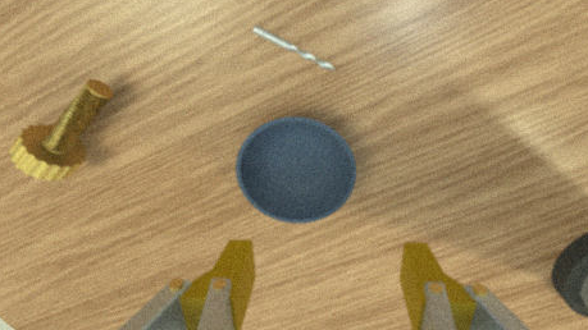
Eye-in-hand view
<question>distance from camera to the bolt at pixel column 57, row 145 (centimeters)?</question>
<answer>~23.6 cm.</answer>
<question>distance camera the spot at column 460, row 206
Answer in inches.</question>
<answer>~10.1 in.</answer>
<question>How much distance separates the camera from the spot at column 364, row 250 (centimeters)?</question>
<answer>~28.5 cm.</answer>
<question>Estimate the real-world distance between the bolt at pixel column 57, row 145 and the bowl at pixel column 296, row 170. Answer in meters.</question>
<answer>~0.159 m.</answer>
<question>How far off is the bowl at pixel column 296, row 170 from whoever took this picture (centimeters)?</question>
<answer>~25.2 cm.</answer>
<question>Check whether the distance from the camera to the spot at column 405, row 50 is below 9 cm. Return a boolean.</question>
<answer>False</answer>
